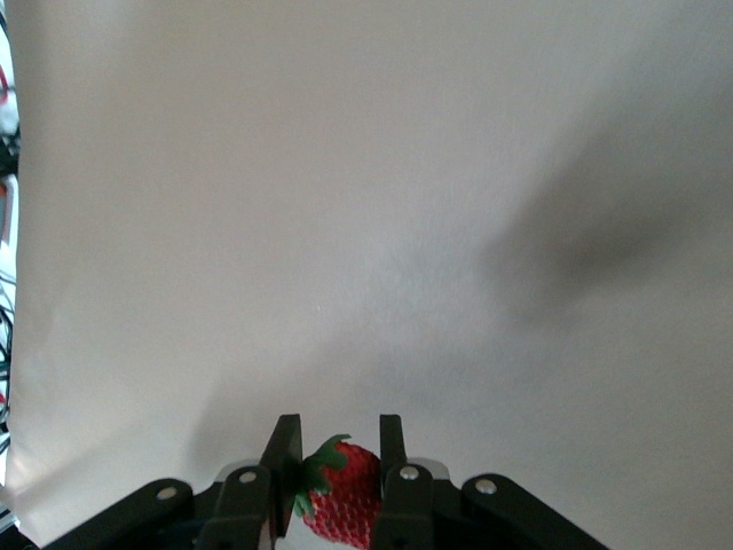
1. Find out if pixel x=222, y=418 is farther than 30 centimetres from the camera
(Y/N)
Y
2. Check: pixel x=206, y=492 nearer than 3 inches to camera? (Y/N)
N
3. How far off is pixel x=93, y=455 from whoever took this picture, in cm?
Around 57.2 centimetres
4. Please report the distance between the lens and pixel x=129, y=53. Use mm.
Around 297 millimetres
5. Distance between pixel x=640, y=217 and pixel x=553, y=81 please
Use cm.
Around 6.7 centimetres
